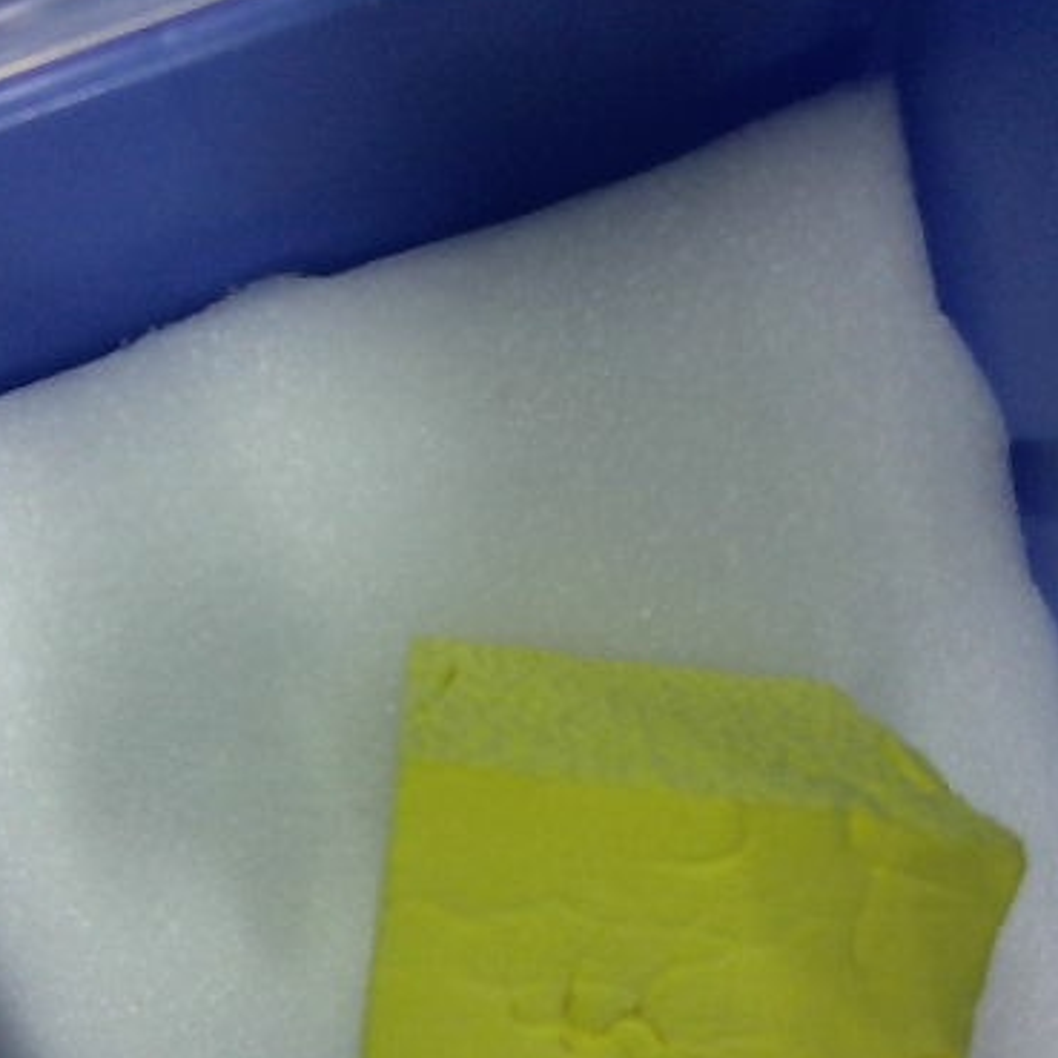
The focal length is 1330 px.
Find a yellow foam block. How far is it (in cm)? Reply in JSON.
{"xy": [692, 916], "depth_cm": 12.9}
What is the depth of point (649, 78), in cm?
16.4
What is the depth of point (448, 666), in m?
0.171
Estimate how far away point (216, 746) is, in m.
0.187
